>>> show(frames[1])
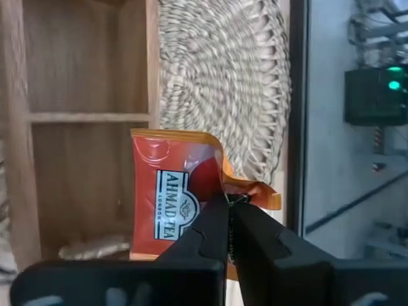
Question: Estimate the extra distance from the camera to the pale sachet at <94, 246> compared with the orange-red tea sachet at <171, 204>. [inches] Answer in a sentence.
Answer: The depth of the pale sachet at <94, 246> minus the depth of the orange-red tea sachet at <171, 204> comes out to 2.3 inches.

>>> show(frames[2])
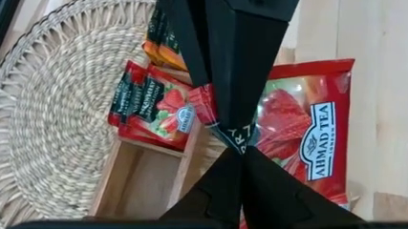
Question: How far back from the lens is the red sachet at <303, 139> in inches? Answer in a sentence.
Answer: Relative to the camera, the red sachet at <303, 139> sits at a depth of 4.6 inches.

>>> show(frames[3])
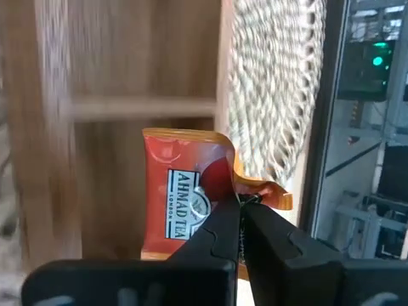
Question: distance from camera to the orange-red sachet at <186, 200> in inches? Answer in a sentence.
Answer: Along the camera's viewing axis, the orange-red sachet at <186, 200> is 4.3 inches out.

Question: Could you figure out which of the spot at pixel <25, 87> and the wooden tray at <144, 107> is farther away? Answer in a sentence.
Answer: Checking the spot at pixel <25, 87> against the wooden tray at <144, 107>, the farther from the camera turns out to be the wooden tray at <144, 107>.

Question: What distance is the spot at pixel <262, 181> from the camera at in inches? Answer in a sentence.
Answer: Along the camera's viewing axis, the spot at pixel <262, 181> is 3.9 inches out.

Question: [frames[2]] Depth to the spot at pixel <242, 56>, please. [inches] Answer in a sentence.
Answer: The range from the camera to the spot at pixel <242, 56> is 3.5 inches.

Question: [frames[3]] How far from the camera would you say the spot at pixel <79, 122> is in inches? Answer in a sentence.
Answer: The spot at pixel <79, 122> has a depth from the camera of 5.1 inches.

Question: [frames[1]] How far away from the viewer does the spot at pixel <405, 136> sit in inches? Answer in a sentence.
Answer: The distance from the camera to the spot at pixel <405, 136> is 88.8 inches.

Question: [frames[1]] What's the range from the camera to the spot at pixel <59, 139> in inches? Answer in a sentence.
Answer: The camera's distance to the spot at pixel <59, 139> comes out to 6.9 inches.

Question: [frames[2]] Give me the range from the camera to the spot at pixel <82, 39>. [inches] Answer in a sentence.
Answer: Relative to the camera, the spot at pixel <82, 39> sits at a depth of 16.0 inches.

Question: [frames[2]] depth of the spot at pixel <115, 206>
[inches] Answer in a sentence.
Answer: The distance from the camera to the spot at pixel <115, 206> is 12.3 inches.

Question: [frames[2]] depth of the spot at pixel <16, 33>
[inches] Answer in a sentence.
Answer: The spot at pixel <16, 33> sits 17.3 inches from the camera.

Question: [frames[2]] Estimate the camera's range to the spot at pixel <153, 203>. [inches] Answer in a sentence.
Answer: The distance from the camera to the spot at pixel <153, 203> is 12.5 inches.

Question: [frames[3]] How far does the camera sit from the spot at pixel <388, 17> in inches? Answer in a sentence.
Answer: Looking through the camera, the spot at pixel <388, 17> is about 85.3 inches away.

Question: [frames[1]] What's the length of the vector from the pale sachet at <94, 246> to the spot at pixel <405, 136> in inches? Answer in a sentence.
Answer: The pale sachet at <94, 246> and the spot at pixel <405, 136> are 106.8 inches apart.

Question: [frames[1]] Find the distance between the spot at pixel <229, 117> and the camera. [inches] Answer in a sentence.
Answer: The picture puts the spot at pixel <229, 117> at a depth of 11.4 inches.

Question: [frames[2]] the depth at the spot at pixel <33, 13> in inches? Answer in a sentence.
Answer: From the look of it, the spot at pixel <33, 13> is 17.5 inches from the camera.

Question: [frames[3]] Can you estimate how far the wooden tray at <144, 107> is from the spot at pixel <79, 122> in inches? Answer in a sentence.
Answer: A straight line from the spot at pixel <79, 122> to the wooden tray at <144, 107> would be 1.3 inches long.

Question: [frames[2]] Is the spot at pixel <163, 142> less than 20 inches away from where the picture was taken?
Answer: Yes

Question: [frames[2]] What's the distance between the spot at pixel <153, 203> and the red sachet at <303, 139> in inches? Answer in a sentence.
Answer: The direct distance between the spot at pixel <153, 203> and the red sachet at <303, 139> works out to 9.2 inches.

